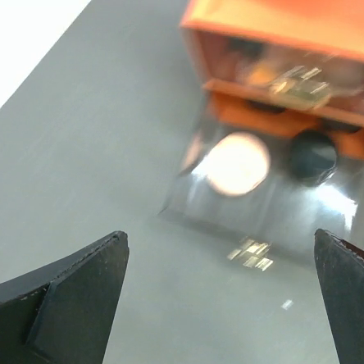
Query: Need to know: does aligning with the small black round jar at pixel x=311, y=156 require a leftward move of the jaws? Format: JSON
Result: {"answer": false}
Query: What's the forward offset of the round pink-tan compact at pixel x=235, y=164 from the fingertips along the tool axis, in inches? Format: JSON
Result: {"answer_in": 6}
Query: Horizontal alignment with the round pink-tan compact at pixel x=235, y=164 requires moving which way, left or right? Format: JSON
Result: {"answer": "right"}
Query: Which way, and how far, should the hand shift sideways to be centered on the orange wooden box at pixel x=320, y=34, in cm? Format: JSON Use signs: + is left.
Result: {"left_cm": -6}
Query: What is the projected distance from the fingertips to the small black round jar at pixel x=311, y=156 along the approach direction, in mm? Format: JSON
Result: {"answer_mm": 135}
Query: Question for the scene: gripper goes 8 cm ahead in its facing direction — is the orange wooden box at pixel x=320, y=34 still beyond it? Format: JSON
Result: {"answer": true}
